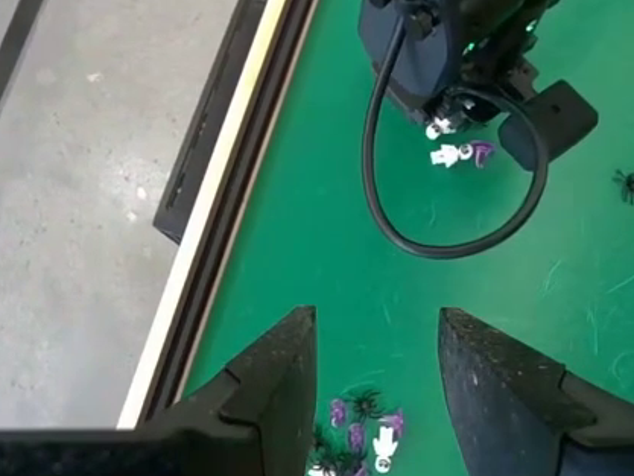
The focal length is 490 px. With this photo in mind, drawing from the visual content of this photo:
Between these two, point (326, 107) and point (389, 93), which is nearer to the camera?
point (389, 93)

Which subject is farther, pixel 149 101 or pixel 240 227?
pixel 149 101

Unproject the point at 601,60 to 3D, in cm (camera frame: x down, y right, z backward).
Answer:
(-15.8, 25.2, -42.5)

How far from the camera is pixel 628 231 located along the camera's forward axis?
40.4cm

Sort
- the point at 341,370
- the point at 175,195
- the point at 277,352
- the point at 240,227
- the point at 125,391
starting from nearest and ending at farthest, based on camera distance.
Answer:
the point at 277,352 < the point at 341,370 < the point at 240,227 < the point at 175,195 < the point at 125,391

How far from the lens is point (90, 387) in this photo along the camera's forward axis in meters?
1.337

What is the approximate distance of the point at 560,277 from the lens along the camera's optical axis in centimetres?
40.7

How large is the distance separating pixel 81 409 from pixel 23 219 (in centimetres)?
56.1

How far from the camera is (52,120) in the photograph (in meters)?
1.450

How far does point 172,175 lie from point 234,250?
459mm

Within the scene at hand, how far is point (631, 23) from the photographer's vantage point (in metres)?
0.426

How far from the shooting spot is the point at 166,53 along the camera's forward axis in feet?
4.664

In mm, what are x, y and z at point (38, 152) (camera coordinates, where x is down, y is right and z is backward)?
(-246, -804, -1444)

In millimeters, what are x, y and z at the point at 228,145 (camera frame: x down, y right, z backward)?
(-85, -80, -453)

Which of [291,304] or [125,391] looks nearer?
[291,304]

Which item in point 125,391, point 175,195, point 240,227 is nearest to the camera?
point 240,227

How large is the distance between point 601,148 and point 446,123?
0.135 metres

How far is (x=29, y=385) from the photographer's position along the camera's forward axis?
4.480 ft

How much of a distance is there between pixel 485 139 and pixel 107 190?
1.216m

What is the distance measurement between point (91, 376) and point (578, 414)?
1473mm

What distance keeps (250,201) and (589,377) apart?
0.327 metres

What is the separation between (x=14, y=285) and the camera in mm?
1406

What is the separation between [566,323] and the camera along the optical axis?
1.320ft
